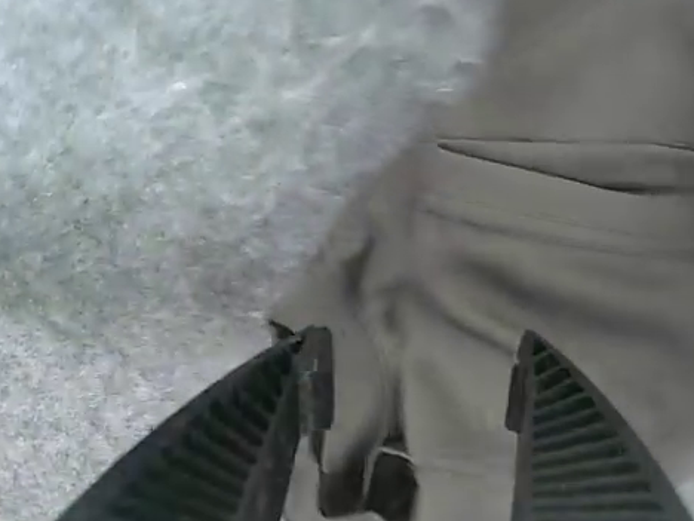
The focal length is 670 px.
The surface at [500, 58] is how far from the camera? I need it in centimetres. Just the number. 18.7
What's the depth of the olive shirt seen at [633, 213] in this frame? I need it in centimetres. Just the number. 20.0
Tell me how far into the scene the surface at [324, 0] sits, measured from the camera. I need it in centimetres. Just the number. 18.3
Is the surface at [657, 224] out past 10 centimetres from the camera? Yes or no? yes
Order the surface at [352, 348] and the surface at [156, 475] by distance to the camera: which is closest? surface at [156, 475]
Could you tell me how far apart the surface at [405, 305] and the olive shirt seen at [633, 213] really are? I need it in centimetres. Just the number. 7.6
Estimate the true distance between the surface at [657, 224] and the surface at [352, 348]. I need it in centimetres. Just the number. 10.3
